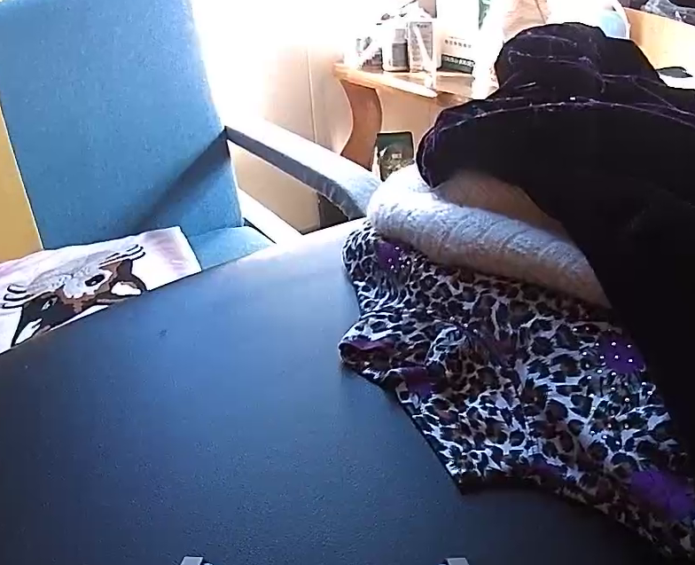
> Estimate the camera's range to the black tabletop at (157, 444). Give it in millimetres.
324 mm or so.
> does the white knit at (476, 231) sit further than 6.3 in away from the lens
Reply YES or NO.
YES
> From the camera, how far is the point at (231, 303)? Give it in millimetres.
I'd estimate 446 mm.
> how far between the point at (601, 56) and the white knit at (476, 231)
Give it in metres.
The distance is about 0.26 m.
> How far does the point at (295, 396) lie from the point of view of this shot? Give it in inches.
Roughly 14 in from the viewpoint.
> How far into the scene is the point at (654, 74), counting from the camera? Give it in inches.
I'd estimate 18 in.
